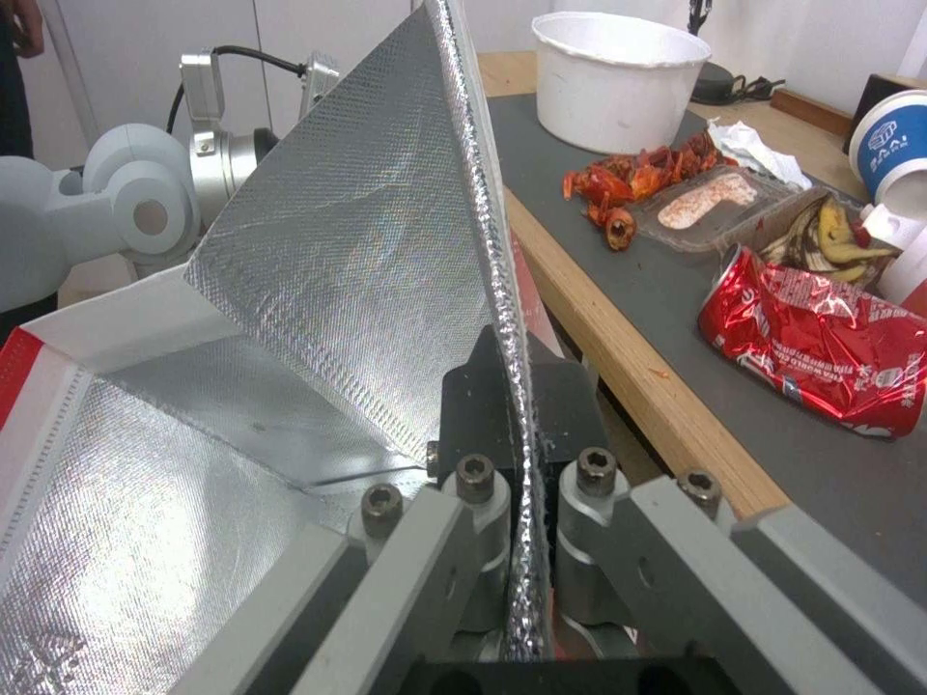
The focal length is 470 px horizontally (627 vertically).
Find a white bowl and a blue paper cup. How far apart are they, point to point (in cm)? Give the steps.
White bowl: at (616, 75), depth ~ 50.9 cm
Blue paper cup: at (889, 138), depth ~ 48.2 cm
Offset in the image plane ~ 28.3 cm
Depth offset = 50.9 - 48.2 = 2.7 cm
Distance = sqrt(offset in the image plane**2 + depth offset**2) = sqrt(28.3**2 + 2.7**2) = 28.4 cm
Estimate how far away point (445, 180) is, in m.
0.170
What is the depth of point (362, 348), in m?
0.202
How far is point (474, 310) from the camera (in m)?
0.186
